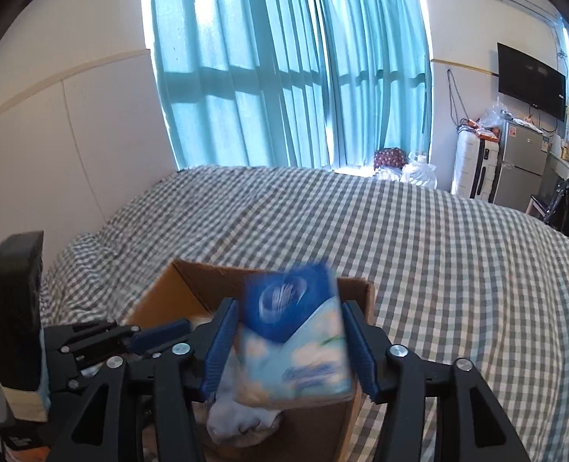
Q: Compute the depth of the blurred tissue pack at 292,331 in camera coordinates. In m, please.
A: 0.093
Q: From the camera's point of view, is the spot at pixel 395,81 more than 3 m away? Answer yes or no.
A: No.
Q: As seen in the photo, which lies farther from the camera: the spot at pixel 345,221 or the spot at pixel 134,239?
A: spot at pixel 134,239
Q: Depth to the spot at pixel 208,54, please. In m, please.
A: 0.801
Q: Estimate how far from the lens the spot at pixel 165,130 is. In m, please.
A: 0.704
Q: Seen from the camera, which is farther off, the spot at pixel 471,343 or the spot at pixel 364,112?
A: spot at pixel 364,112
